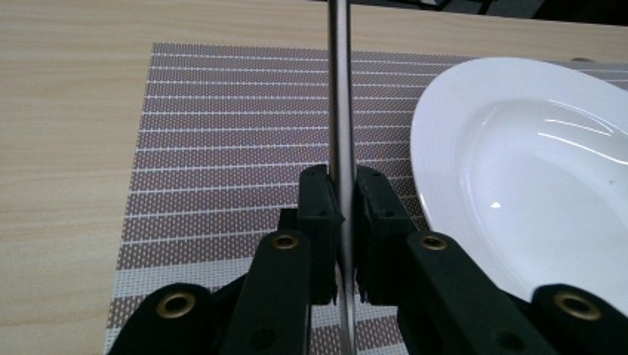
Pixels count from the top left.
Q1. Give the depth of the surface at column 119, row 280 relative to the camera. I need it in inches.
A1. 5.2 inches.

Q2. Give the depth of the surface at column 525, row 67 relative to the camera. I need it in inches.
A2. 8.3 inches.

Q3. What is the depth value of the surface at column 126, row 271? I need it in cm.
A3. 13.5 centimeters.

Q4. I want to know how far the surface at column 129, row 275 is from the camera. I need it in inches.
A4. 5.3 inches.

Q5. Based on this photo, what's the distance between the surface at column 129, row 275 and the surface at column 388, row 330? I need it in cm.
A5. 11.3 centimeters.

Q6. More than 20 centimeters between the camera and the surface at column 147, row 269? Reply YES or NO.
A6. NO.

